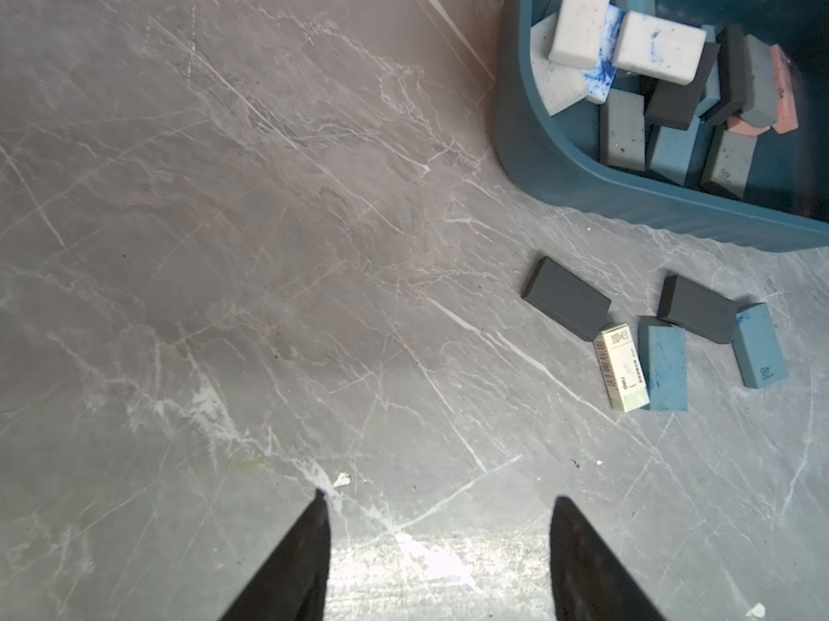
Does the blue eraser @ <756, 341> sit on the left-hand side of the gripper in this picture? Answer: No.
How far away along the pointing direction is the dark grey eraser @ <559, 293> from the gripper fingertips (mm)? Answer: 131 millimeters ahead.
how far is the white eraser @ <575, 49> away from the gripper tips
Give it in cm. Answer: It's 21.4 centimeters.
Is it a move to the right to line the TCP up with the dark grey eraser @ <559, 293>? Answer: Yes.
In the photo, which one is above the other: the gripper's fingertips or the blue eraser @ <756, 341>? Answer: In the photo, the blue eraser @ <756, 341> is above the gripper's fingertips.
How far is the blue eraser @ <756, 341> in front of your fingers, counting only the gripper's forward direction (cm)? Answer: The blue eraser @ <756, 341> is 14.1 centimeters ahead.
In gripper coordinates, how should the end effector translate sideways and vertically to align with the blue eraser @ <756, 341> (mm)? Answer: Move the gripper 187 millimeters right and 46 millimeters down.
